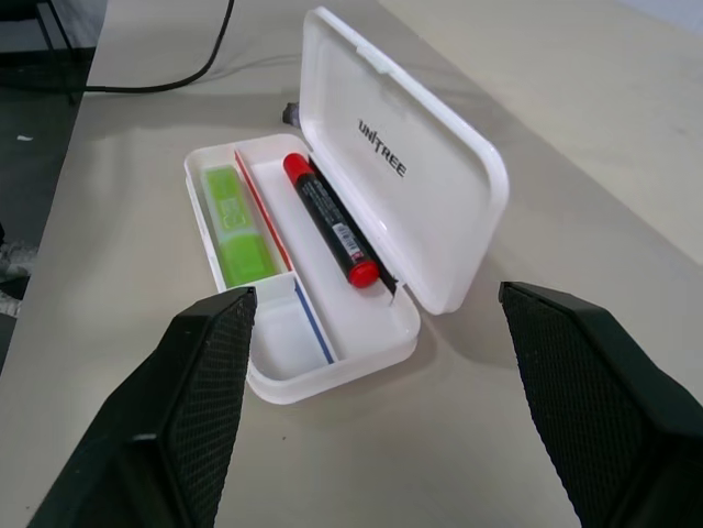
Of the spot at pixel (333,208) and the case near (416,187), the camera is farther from the spot at pixel (333,208).
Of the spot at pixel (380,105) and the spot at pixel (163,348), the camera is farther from the spot at pixel (380,105).
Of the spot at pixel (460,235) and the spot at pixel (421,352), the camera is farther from the spot at pixel (421,352).
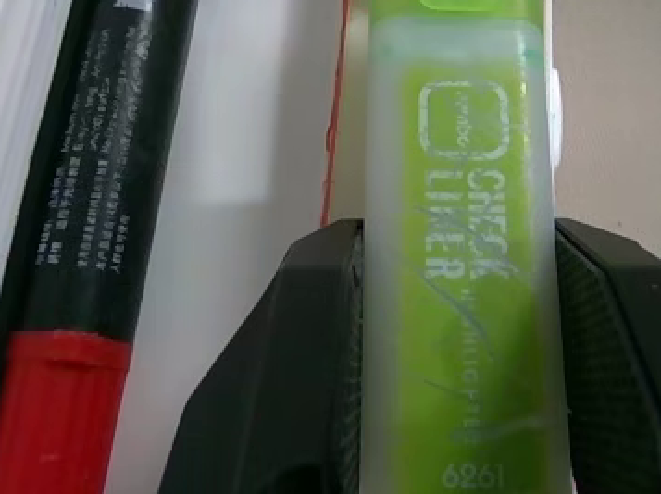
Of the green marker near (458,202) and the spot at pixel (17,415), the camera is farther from the spot at pixel (17,415).
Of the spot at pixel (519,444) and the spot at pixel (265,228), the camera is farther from the spot at pixel (265,228).
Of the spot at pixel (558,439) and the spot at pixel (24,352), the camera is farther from the spot at pixel (24,352).
